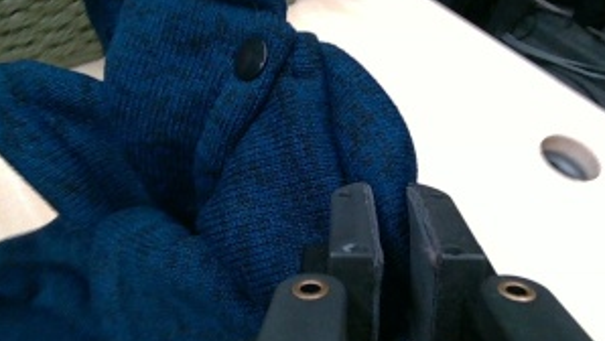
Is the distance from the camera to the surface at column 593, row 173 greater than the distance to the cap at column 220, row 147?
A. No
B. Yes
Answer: B
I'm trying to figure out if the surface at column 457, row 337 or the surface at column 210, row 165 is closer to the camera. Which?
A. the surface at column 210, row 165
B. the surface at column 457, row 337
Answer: B
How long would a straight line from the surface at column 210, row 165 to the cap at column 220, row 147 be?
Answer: 0.005 m
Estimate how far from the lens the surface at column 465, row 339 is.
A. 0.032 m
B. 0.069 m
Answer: B
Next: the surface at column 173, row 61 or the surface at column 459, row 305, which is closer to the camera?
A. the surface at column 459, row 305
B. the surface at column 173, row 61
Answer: A
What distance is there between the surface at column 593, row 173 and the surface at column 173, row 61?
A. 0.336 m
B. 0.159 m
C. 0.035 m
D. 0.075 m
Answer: A
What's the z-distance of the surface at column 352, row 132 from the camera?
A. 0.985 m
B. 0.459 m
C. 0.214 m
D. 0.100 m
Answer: D
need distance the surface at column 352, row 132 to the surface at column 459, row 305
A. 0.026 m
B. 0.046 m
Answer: B
